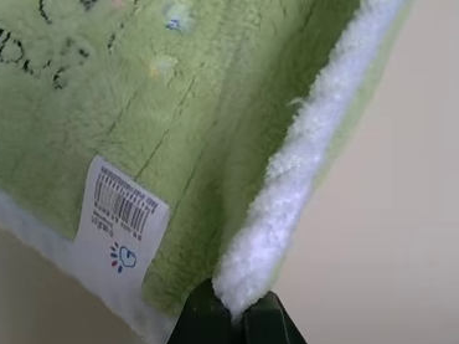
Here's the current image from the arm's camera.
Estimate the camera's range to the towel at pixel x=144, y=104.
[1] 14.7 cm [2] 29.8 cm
1
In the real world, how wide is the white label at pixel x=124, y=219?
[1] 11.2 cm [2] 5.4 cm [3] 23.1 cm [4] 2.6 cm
4
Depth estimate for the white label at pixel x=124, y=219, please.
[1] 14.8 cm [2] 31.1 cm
1
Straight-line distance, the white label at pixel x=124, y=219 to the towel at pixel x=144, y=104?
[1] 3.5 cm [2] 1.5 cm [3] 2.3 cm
1
